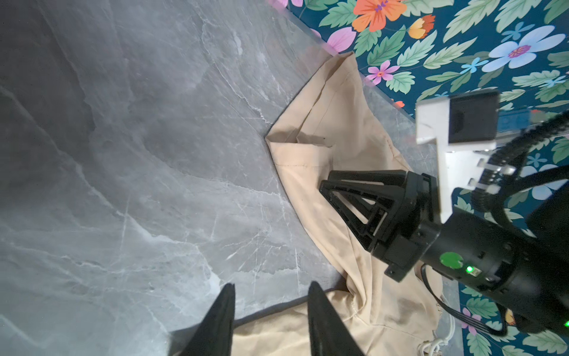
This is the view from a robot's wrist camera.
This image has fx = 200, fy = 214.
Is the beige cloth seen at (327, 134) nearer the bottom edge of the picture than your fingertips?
no
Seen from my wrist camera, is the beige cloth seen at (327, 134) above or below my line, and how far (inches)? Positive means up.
+0.5
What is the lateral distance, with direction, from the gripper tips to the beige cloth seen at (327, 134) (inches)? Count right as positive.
+3.3
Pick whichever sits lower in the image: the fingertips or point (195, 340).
point (195, 340)
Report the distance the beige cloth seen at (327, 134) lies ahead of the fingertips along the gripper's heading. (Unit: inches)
9.0
